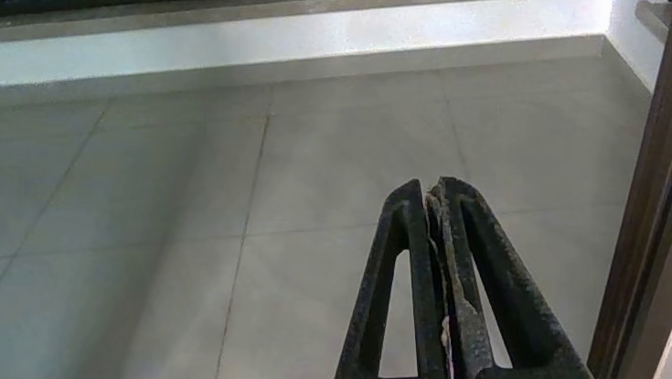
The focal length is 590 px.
I need to know if pixel (518, 47) is closer than 12 feet to the camera. (yes/no)
yes

Work out which of pixel (604, 124) and pixel (186, 81) is closer to the camera. Reply in plain English.
Out of pixel (604, 124) and pixel (186, 81), closest to the camera is pixel (604, 124).

What's the camera's distance to pixel (387, 140)? Reply in plain English.
The camera sees pixel (387, 140) at a depth of 5.6 feet.

Based on this photo, what's the distance between pixel (186, 81) and pixel (337, 238)? Reply in plain English.
The 3D distance between pixel (186, 81) and pixel (337, 238) comes to 3.1 feet.

